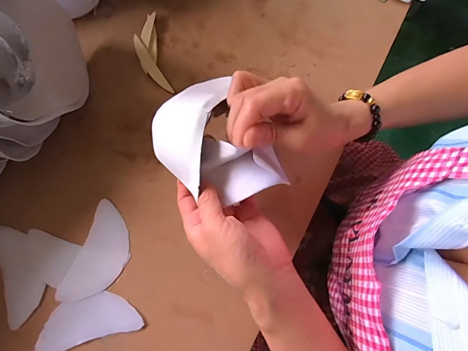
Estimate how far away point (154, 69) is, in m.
0.365
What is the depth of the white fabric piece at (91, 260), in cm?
33.7
